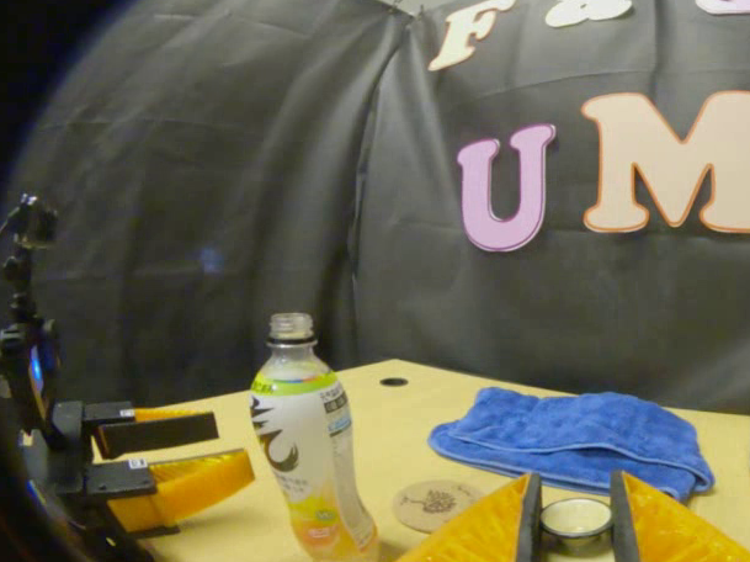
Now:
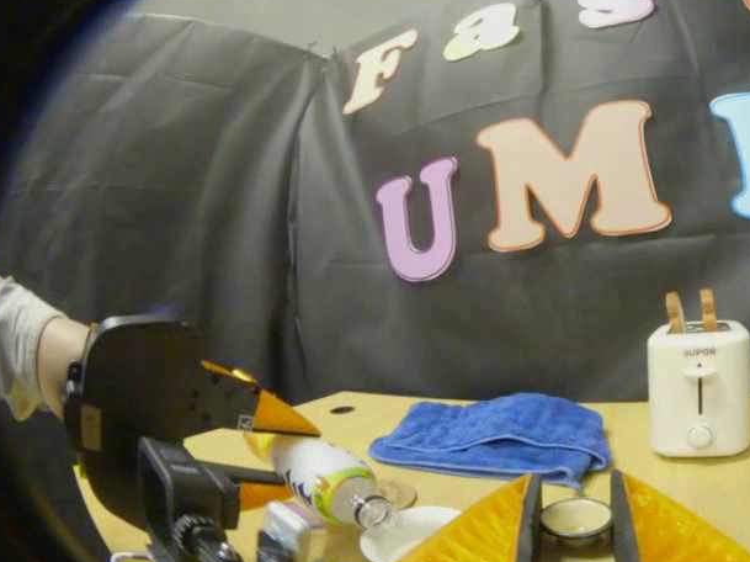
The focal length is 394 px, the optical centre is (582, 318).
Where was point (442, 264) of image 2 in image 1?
[525, 236]
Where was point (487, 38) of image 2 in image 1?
[595, 9]
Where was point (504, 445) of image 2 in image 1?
[598, 454]
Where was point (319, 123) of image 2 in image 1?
[401, 78]
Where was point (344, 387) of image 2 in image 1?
[394, 354]
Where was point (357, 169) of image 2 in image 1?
[439, 127]
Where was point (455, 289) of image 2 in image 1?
[535, 264]
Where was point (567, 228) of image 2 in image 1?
[673, 217]
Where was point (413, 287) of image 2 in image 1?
[487, 257]
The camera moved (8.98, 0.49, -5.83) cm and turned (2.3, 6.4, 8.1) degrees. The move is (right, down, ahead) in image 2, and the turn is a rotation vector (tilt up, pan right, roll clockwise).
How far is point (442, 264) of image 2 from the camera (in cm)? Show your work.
Same point in image 1: (525, 236)
Lens distortion: too large to triangulate
Depth by eye ≈ 85.2 cm
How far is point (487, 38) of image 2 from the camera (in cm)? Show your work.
Same point in image 1: (595, 9)
Lens distortion: too large to triangulate
Depth by eye ≈ 80.3 cm
